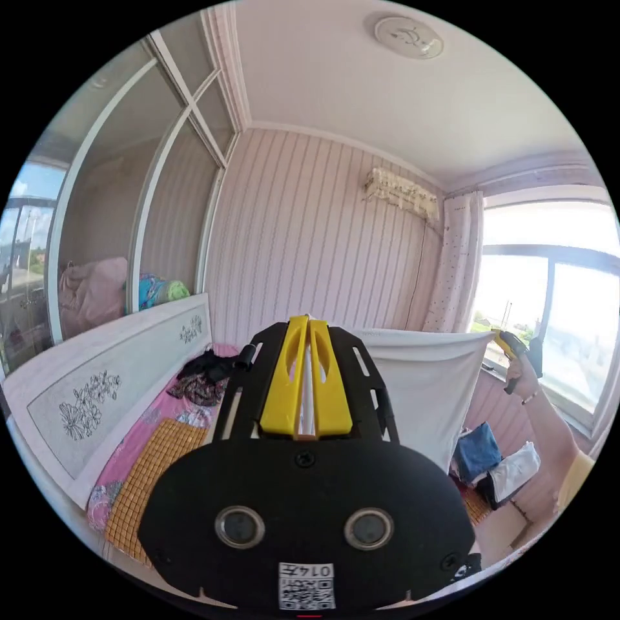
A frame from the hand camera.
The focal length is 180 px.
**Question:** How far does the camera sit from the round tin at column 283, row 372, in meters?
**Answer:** This image doesn't seem to have a round tin in it.

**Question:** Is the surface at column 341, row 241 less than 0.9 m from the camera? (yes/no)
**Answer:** No.

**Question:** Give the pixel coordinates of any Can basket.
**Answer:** I can't see the Can basket here.

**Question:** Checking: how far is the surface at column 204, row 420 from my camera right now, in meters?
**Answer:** 0.82 m.

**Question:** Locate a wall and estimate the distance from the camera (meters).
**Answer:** column 310, row 233, 1.64 m

